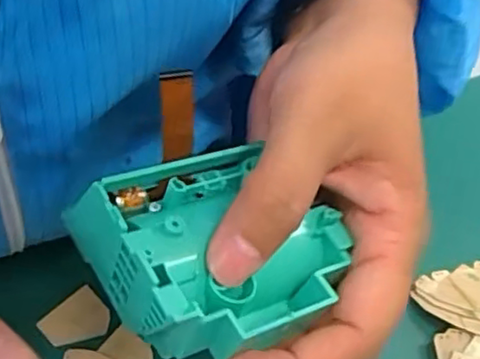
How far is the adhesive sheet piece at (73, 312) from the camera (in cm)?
28.2
